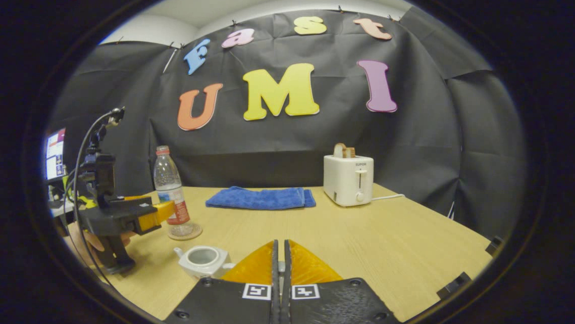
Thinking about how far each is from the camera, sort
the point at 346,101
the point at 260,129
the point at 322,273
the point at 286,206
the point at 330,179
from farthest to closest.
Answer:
the point at 260,129
the point at 346,101
the point at 330,179
the point at 286,206
the point at 322,273

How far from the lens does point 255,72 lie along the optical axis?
0.781 m

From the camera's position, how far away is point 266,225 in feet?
1.237

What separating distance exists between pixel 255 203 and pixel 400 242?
0.428 m

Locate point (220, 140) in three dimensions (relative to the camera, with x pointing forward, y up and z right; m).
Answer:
(0.823, 0.135, -0.347)

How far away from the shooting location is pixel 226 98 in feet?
2.723

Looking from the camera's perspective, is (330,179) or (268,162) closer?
(330,179)

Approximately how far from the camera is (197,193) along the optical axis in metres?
0.704

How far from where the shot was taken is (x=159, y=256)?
19.1cm

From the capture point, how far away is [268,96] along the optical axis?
0.772 m

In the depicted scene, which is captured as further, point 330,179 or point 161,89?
point 161,89

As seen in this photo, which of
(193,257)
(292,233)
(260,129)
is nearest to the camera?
(193,257)

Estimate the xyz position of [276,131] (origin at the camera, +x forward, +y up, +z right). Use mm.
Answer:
(770, 166, -48)

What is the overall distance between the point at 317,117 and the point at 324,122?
0.045 m

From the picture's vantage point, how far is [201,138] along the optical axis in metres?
0.840

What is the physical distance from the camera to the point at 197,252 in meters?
0.158

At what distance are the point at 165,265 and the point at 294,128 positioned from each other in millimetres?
732

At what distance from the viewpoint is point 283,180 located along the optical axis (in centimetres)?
79.2

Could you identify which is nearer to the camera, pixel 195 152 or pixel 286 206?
pixel 286 206

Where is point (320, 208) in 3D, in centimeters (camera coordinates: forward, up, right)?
(48.6, -15.9, 10.3)

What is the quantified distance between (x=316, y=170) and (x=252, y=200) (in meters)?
0.350

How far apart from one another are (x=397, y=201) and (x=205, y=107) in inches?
42.38

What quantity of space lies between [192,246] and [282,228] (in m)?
0.213
